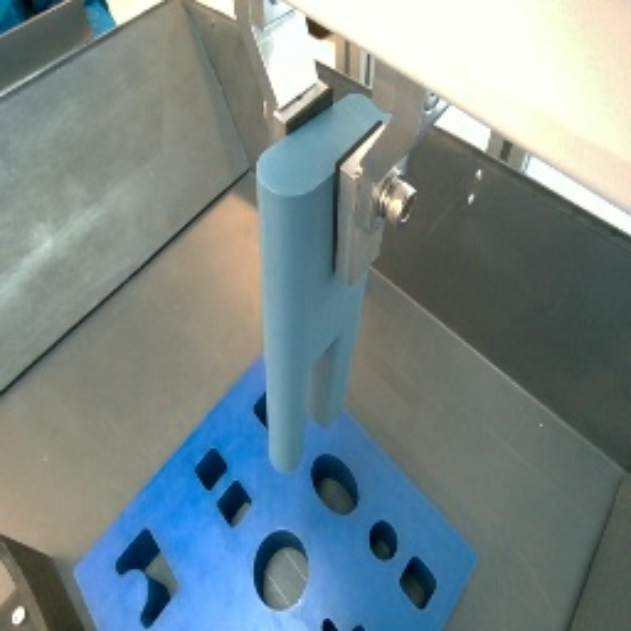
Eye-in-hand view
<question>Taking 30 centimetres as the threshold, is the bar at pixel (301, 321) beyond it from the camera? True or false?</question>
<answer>false</answer>
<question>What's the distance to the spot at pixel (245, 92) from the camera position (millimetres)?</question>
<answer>around 524 millimetres</answer>
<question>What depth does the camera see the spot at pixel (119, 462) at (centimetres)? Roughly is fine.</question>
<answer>around 39 centimetres</answer>
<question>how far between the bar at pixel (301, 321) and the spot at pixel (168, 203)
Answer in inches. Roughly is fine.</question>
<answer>around 17 inches</answer>
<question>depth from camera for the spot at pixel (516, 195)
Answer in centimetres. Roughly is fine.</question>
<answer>around 35 centimetres</answer>
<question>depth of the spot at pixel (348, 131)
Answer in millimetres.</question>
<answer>around 129 millimetres</answer>
